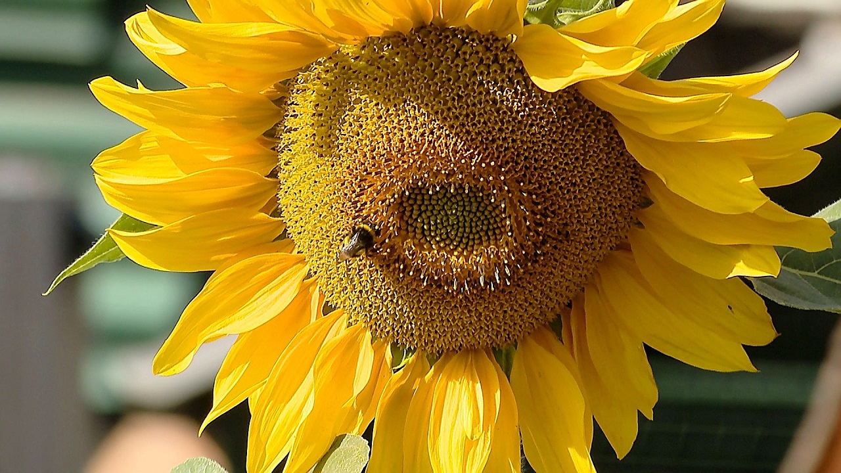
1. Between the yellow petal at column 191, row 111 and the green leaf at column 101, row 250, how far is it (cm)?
7.5 centimeters.
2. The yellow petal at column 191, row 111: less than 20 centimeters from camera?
No.
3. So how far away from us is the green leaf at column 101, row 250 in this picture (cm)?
52.7 centimeters.
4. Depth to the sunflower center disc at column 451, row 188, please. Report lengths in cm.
50.1 centimeters.
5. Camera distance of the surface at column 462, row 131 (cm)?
48.4 centimeters.
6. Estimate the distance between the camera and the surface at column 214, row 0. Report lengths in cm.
48.3 centimeters.
